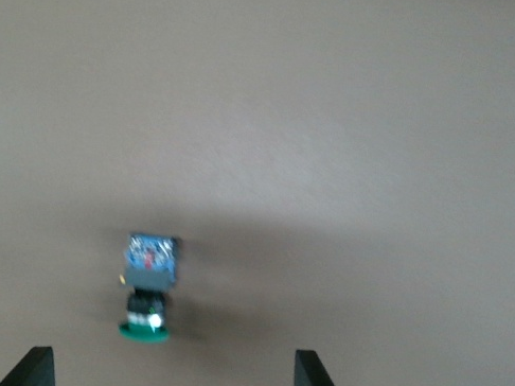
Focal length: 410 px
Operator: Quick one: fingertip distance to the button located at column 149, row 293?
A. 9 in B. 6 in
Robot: B
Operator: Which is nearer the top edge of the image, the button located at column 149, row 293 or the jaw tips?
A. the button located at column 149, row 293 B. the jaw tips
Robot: A
